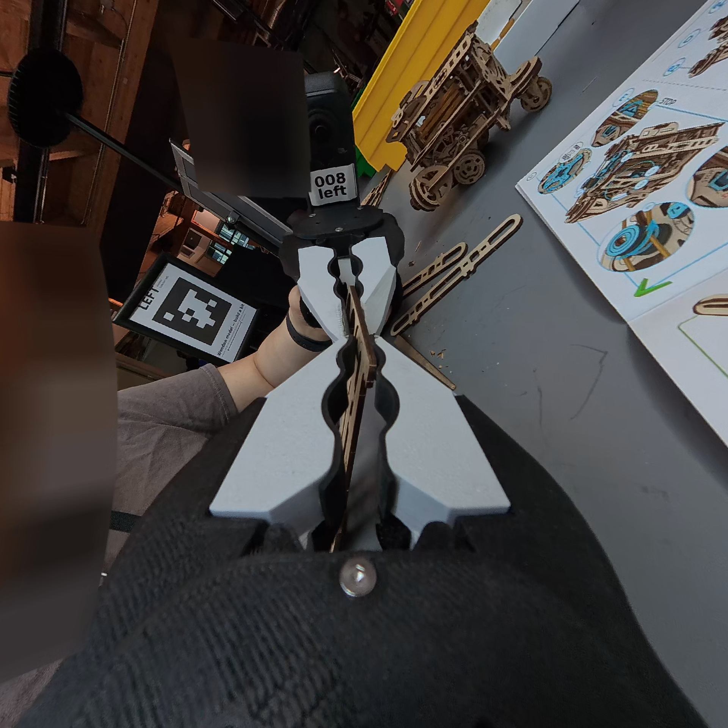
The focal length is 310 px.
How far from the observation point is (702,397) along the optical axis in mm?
87

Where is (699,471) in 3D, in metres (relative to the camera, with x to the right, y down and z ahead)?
(0.097, 0.031, 0.088)

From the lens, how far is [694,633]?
0.077 meters

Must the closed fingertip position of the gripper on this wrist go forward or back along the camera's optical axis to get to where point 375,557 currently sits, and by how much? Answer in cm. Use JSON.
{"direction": "back", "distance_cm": 10.0}

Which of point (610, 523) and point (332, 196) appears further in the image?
point (332, 196)

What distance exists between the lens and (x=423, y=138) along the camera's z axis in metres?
0.277

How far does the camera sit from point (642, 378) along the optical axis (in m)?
0.110

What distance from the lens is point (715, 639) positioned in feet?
0.242

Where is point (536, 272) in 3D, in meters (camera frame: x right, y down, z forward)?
(0.098, -0.052, 0.172)

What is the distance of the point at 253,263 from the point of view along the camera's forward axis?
4.805 feet

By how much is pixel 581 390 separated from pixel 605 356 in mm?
16

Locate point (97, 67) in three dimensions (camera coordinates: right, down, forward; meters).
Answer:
(-3.165, -3.521, 3.625)

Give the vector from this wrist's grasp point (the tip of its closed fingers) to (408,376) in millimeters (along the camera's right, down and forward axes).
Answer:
(17, 18, -49)

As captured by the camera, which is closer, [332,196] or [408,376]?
[408,376]

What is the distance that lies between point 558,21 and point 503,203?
0.207m

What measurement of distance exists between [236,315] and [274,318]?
35.6 centimetres

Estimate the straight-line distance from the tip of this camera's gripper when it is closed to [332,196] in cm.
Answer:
16.3

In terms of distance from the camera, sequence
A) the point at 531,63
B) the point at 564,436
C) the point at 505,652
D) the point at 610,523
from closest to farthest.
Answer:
the point at 505,652 → the point at 610,523 → the point at 564,436 → the point at 531,63

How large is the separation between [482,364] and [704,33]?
0.188 meters

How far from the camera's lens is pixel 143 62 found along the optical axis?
145.44 inches

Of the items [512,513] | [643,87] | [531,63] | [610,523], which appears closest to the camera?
[512,513]

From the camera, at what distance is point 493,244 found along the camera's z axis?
21.1 cm

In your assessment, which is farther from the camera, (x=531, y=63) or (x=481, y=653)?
(x=531, y=63)

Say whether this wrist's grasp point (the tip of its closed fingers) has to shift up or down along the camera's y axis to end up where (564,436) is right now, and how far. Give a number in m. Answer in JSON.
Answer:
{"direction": "down", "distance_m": 0.042}

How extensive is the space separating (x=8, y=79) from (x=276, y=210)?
4.424 m

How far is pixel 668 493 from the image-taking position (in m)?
0.091

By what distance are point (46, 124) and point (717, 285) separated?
226.5 centimetres
